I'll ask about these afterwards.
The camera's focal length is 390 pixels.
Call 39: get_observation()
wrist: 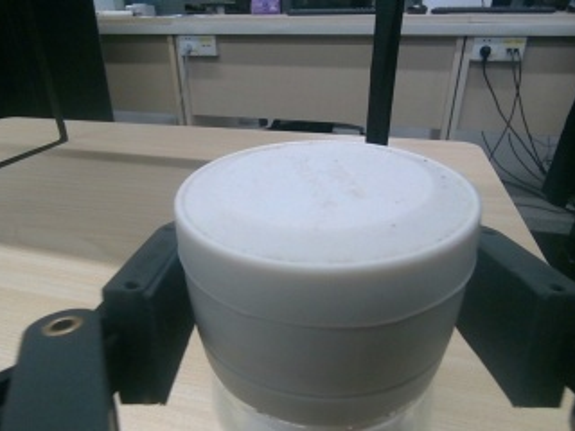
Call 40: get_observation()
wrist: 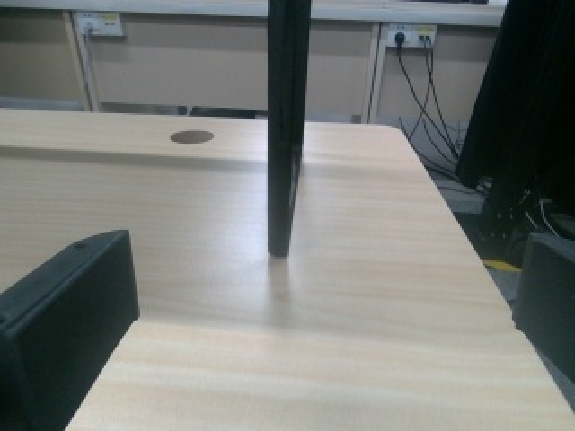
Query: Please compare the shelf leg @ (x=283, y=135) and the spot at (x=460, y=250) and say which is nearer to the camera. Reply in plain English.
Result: Of the shelf leg @ (x=283, y=135) and the spot at (x=460, y=250), the one in front from the camera's view is the shelf leg @ (x=283, y=135).
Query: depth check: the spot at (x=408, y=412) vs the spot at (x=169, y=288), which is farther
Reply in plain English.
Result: Out of the spot at (x=408, y=412) and the spot at (x=169, y=288), the one further from the camera is the spot at (x=169, y=288).
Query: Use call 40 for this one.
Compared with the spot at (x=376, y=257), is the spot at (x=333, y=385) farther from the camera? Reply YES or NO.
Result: NO
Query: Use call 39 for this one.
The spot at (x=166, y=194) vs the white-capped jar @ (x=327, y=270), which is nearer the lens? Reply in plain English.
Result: Between the spot at (x=166, y=194) and the white-capped jar @ (x=327, y=270), the one that comes first in depth is the white-capped jar @ (x=327, y=270).
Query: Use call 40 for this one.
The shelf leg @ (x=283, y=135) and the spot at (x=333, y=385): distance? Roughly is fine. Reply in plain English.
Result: distance from the shelf leg @ (x=283, y=135) to the spot at (x=333, y=385) is roughly 109 millimeters
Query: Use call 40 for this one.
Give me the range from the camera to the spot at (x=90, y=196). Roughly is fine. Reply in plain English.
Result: From where the picture was taken, the spot at (x=90, y=196) is about 299 millimeters away.
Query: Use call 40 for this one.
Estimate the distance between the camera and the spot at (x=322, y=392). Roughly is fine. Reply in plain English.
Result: The distance between the lens and the spot at (x=322, y=392) is 154 millimeters.
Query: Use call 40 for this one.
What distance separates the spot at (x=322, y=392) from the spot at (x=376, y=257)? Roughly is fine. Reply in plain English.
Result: The direct distance between the spot at (x=322, y=392) and the spot at (x=376, y=257) works out to 99 millimeters.
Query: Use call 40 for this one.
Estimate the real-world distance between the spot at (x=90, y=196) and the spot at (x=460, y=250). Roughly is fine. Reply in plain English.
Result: The actual distance between the spot at (x=90, y=196) and the spot at (x=460, y=250) is close to 267 millimeters.
